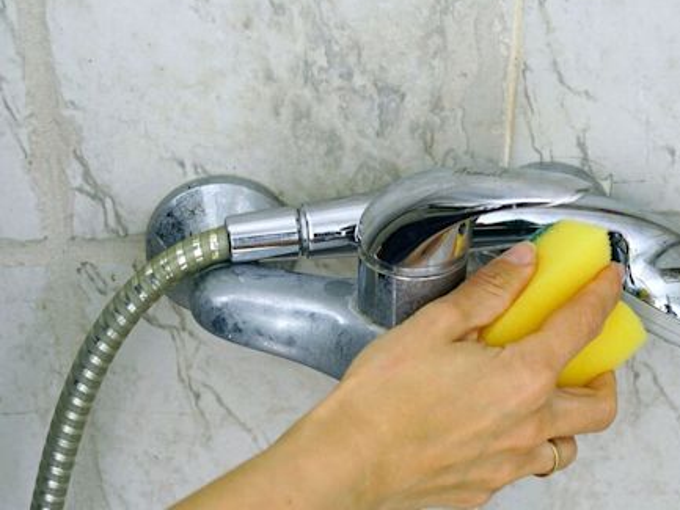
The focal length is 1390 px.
Please tell me the depth of the yellow sponge as seen from the camera. Reply in plain English. -> I'd say 67 cm.
Looking at the yellow sponge, how wide is it? Reply in plain English. -> roughly 7 cm
